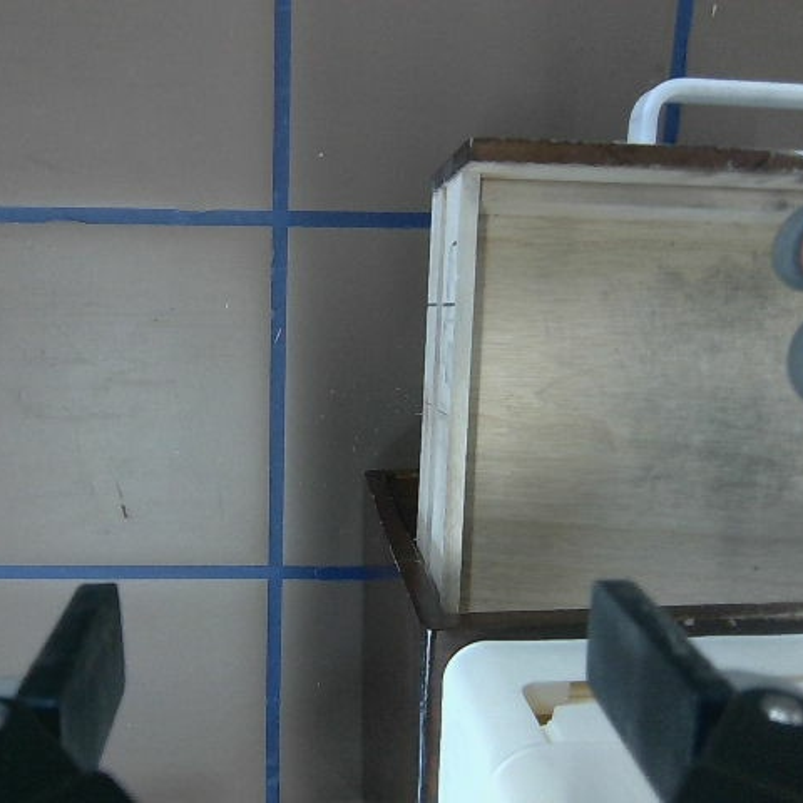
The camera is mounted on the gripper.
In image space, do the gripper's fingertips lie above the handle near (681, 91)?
no
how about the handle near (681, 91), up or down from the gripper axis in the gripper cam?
up
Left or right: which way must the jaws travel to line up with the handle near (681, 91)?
right
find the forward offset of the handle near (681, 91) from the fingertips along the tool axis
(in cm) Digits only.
21.1
